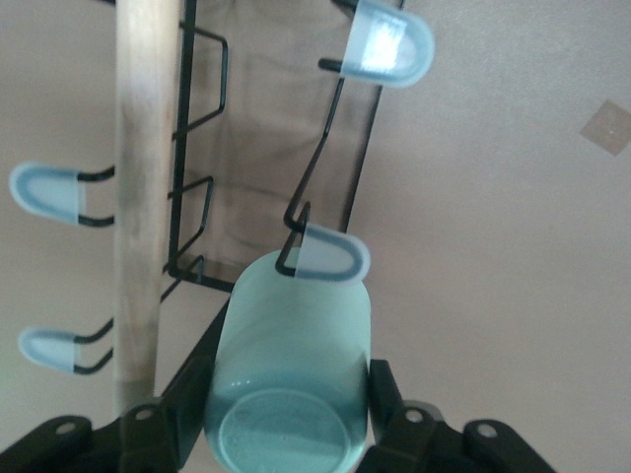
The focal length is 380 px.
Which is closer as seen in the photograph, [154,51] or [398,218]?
[154,51]

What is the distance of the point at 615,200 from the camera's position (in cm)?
25.2

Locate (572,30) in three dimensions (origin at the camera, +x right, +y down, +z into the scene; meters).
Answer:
(0.149, -0.122, 0.222)

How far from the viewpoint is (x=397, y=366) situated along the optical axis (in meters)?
0.32

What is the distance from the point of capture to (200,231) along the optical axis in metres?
0.29

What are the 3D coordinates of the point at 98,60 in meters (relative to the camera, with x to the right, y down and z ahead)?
(-0.153, -0.123, 0.262)

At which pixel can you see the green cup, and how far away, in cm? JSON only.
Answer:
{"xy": [288, 367], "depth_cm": 12.7}

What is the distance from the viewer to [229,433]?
12.8 centimetres

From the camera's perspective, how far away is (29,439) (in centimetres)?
10.1

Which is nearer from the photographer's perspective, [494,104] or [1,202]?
[494,104]

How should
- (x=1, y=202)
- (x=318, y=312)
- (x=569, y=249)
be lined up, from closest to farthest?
(x=318, y=312) → (x=569, y=249) → (x=1, y=202)

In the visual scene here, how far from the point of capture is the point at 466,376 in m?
0.32

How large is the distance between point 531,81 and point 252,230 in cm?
21.2

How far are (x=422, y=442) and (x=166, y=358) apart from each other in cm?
30.4

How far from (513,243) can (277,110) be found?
191mm

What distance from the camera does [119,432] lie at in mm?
106

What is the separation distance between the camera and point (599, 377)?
30.0 centimetres

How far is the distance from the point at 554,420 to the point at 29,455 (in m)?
0.37
